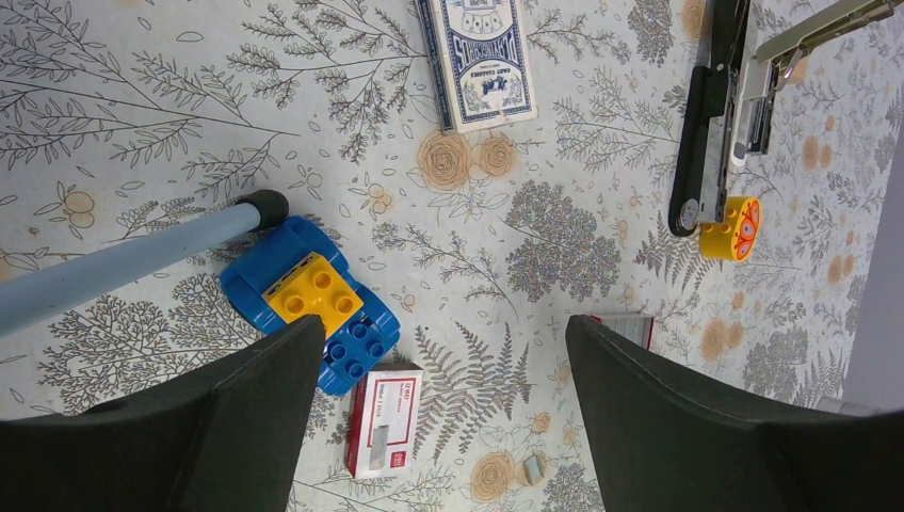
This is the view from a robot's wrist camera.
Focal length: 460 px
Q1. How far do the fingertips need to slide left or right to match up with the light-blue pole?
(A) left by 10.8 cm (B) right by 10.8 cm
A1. (A)

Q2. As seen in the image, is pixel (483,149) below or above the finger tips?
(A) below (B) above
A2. (B)

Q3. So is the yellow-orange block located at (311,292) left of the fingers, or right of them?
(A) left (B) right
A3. (A)

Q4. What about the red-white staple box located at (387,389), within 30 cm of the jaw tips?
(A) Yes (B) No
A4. (A)

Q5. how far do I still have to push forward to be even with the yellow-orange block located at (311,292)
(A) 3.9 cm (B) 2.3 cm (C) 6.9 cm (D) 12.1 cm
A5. (A)

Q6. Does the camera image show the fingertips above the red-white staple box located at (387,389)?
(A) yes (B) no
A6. (A)

